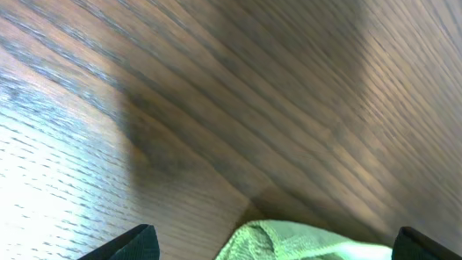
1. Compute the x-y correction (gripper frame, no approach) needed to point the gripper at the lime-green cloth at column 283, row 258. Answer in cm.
Right: 0.7 cm and down: 6.7 cm.
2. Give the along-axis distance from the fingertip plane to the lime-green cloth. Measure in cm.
5.2 cm.
